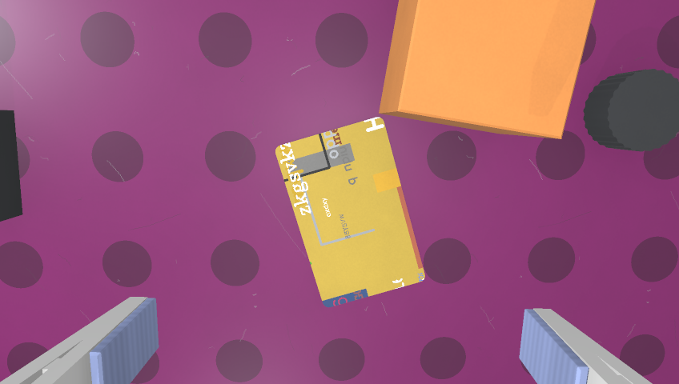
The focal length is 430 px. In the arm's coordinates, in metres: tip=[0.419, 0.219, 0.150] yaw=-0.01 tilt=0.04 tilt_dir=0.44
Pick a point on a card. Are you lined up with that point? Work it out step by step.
Card: pixel (351, 211)
Where the gripper would land: (334, 224)
Offset right in the picture ≈ 0.008 m
Offset up in the picture ≈ 0.006 m
Picture right, in the arm's axes = (cos(yaw), sin(yaw)) = (cos(-0.01), sin(-0.01)) = (1.000, -0.010)
Picture up, in the arm's axes = (-sin(yaw), cos(yaw)) = (0.010, 1.000)
Move = offset right * picture right + offset up * picture up = 0.008 * (1.000, -0.010) + 0.006 * (0.010, 1.000) = (0.008, 0.006) m
New position = tip + move = (0.419, 0.219) + (0.008, 0.006) = (0.427, 0.225) m
Distance to move = sqrt(0.008^2 + 0.006^2) = 0.010 m
Lined up (within 0.02 m)? 0.010 < 0.02, so yes
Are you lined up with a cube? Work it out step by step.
Cube: pixel (487, 63)
Where the gripper would land: (334, 224)
Offset right in the picture ≈ 0.049 m
Offset up in the picture ≈ 0.070 m
Picture right, in the arm's axes = (cos(yaw), sin(yaw)) = (cos(-0.01), sin(-0.01)) = (1.000, -0.010)
Picture up, in the arm's axes = (-sin(yaw), cos(yaw)) = (0.010, 1.000)
Move = offset right * picture right + offset up * picture up = 0.049 * (1.000, -0.010) + 0.070 * (0.010, 1.000) = (0.050, 0.070) m
New position = tip + move = (0.419, 0.219) + (0.050, 0.070) = (0.469, 0.289) m
Distance to move = sqrt(0.050^2 + 0.070^2) = 0.086 m
Lined up (within 0.02 m)? 0.086 >= 0.02, so no
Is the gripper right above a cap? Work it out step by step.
Cap: pixel (634, 110)
Where the gripper would land: (334, 224)
Offset right in the picture ≈ 0.130 m
Offset up in the picture ≈ 0.057 m
Picture right, in the arm's axes = (cos(yaw), sin(yaw)) = (cos(-0.01), sin(-0.01)) = (1.000, -0.010)
Picture up, in the arm's axes = (-sin(yaw), cos(yaw)) = (0.010, 1.000)
Move = offset right * picture right + offset up * picture up = 0.130 * (1.000, -0.010) + 0.057 * (0.010, 1.000) = (0.131, 0.056) m
New position = tip + move = (0.419, 0.219) + (0.131, 0.056) = (0.550, 0.275) m
Distance to move = sqrt(0.131^2 + 0.056^2) = 0.142 m
Lined up (within 0.02 m)? 0.142 >= 0.02, so no
